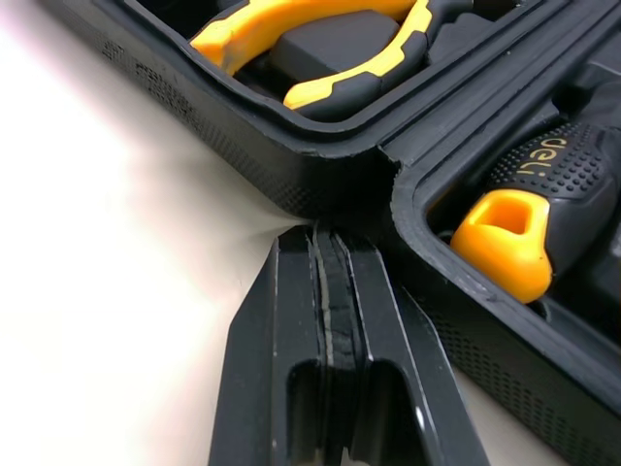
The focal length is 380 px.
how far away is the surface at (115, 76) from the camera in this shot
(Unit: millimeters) 128 mm or so.
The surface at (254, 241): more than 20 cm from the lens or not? no
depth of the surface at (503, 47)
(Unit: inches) Close to 4.2 in.
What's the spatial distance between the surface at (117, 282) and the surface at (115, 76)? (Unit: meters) Looks like 0.078 m.
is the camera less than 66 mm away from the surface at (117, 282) no
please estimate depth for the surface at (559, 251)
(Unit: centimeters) About 7.8 cm.
